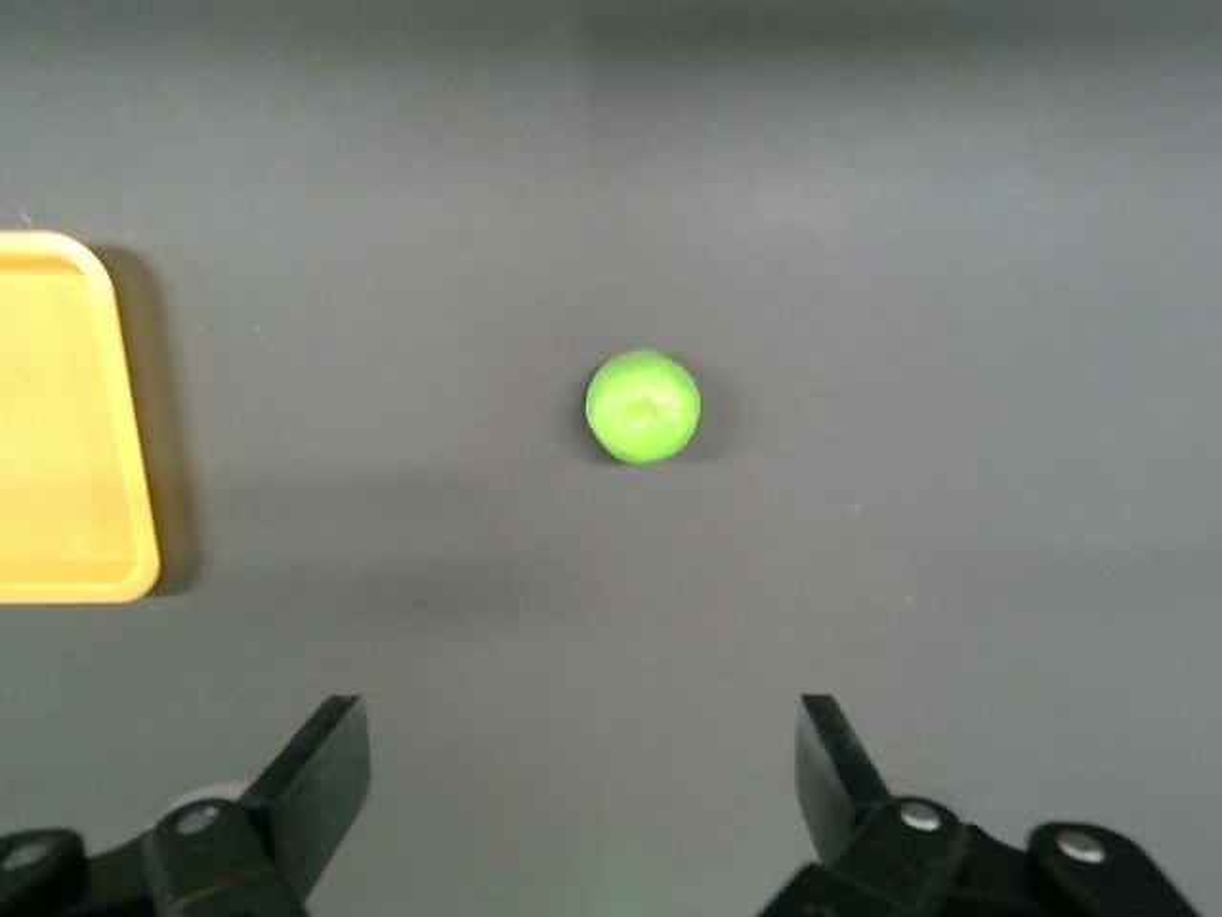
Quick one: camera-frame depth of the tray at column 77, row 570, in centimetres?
The depth is 56.1 cm.
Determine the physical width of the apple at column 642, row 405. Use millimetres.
Approximately 76 mm.
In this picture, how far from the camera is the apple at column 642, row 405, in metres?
Somewhere near 0.463 m.
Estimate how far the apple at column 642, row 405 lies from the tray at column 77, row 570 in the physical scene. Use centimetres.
Straight line: 45.6 cm.
